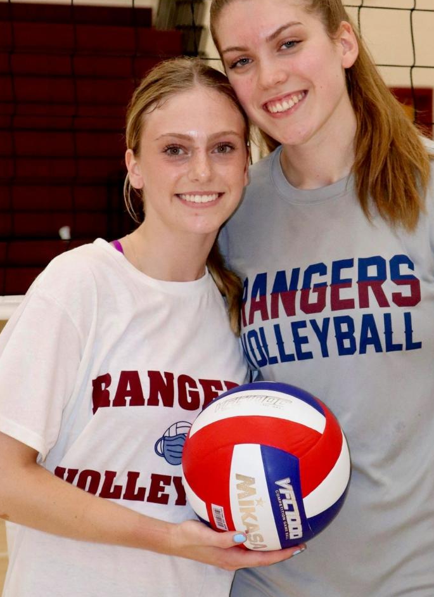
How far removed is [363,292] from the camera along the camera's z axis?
5.02 ft

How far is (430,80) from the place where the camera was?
9.17 meters

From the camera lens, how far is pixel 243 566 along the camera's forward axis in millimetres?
1474

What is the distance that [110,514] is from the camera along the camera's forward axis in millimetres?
1465

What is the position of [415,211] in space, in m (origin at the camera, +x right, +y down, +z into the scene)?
(0.31, -0.13, 1.51)

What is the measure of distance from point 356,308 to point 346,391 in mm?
137

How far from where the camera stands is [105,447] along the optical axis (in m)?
1.54

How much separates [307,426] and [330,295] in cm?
22

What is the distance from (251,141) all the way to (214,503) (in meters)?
0.73

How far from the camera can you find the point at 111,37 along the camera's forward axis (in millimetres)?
8455

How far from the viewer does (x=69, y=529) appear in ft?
4.84

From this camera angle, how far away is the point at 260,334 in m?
1.63

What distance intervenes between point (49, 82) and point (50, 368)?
7.05 metres

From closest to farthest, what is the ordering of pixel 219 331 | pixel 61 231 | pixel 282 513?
1. pixel 282 513
2. pixel 219 331
3. pixel 61 231

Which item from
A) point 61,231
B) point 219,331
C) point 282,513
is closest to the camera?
point 282,513

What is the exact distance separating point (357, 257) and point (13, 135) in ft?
22.3

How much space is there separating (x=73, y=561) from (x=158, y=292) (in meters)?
0.45

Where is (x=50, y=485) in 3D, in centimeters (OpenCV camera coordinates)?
(-25, 28, 148)

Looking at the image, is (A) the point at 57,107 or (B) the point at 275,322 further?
(A) the point at 57,107

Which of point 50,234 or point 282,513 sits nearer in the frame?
point 282,513

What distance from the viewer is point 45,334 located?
1.48 meters

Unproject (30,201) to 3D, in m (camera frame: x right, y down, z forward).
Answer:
(-1.48, -0.77, 7.91)
